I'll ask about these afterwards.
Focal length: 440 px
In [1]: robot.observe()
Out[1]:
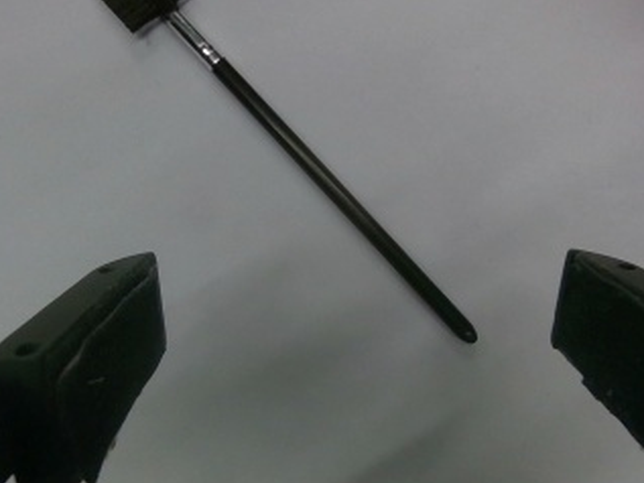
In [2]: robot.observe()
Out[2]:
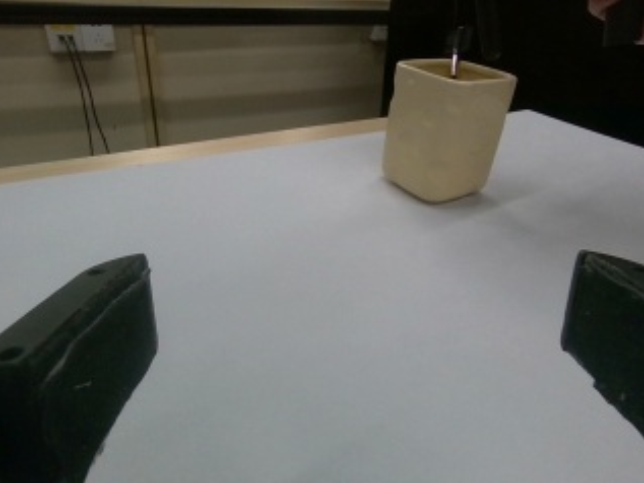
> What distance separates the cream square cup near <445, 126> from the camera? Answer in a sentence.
It's 13.9 inches away.
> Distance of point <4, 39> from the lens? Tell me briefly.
Depth: 44.9 inches.
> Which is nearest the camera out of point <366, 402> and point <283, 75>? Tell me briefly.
Point <366, 402>, it seems.
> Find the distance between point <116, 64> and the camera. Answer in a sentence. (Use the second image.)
Its depth is about 52.1 inches.
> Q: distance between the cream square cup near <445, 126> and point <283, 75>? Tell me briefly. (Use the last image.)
approx 55.6 inches
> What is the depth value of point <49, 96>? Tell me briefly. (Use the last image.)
Close to 49.4 inches.
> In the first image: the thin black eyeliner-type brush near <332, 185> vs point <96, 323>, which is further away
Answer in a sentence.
The thin black eyeliner-type brush near <332, 185> is further.
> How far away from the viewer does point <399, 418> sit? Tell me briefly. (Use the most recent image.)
Roughly 8.2 inches.
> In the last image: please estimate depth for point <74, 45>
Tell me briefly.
Around 48.2 inches.
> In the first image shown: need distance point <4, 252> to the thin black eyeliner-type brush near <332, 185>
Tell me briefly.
4.0 inches or so.
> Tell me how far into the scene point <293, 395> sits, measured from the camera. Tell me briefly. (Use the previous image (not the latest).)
Somewhere near 5.2 inches.
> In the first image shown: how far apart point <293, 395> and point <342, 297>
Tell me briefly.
~1.3 inches
